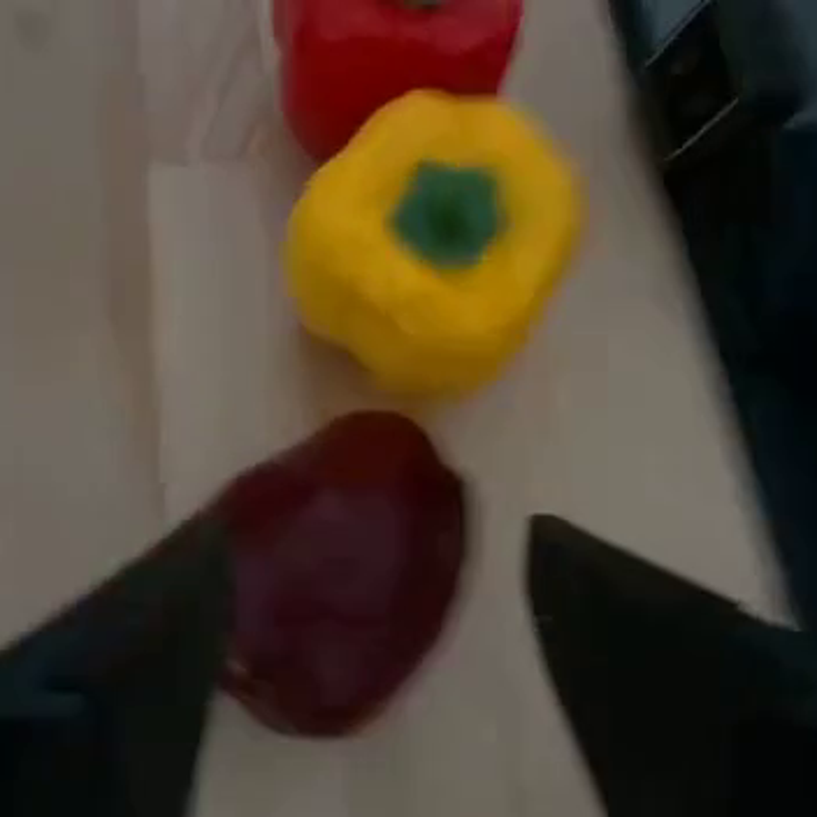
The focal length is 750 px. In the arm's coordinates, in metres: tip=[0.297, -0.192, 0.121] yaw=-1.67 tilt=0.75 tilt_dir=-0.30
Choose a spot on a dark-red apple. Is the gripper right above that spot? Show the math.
Dark-red apple: at (346, 569)
Spot straight below the gripper: (318, 610)
Error right in the picture ≈ 0.006 m
Error up in the picture ≈ 0.009 m
Picture right, in the arm's axes = (cos(yaw), sin(yaw)) = (cos(-1.67), sin(-1.67)) = (-0.099, -0.995)
Picture up, in the arm's axes = (-sin(yaw), cos(yaw)) = (0.995, -0.099)
Move = error right × picture right + error up × picture up = 0.006 × (-0.099, -0.995) + 0.009 × (0.995, -0.099) = (0.008, -0.007) m
Goal = tip + move = (0.297, -0.192) + (0.008, -0.007) = (0.305, -0.199) m
Distance to move = √(0.008² + (-0.007)²) = 0.011 m
Lined up (within 0.02 m)? 0.011 < 0.02, so yes
